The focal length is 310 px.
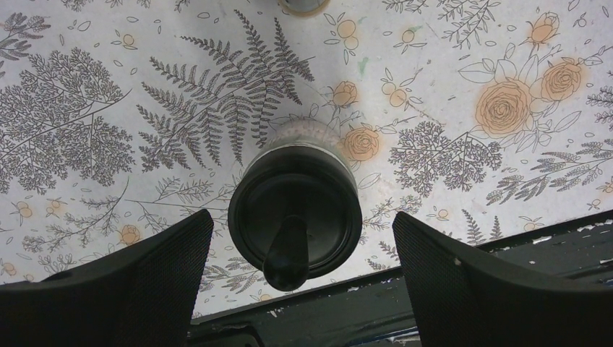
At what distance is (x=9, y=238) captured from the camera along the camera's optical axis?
27.9cm

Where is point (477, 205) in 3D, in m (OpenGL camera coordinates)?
(0.138, -0.024, -0.251)

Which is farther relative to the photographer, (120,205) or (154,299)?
(120,205)

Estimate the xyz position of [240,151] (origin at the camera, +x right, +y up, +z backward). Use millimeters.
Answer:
(-54, 20, -245)

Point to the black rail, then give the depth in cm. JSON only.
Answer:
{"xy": [376, 298], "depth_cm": 28.2}

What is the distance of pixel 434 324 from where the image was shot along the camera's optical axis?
10.3 cm

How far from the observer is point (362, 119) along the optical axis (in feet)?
0.766

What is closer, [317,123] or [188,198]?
[317,123]

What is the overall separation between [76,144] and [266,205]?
0.207m

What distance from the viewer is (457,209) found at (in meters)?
0.253

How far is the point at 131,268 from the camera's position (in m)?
0.081

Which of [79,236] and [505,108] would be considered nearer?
[505,108]

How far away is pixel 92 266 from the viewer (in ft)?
0.274

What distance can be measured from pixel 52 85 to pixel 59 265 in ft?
0.542

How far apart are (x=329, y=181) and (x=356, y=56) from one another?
12.4 cm

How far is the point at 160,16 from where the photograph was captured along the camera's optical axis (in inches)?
8.52

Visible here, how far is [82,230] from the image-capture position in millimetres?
273

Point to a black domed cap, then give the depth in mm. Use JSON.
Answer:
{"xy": [295, 220], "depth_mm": 133}

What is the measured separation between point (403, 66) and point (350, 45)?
4.1cm
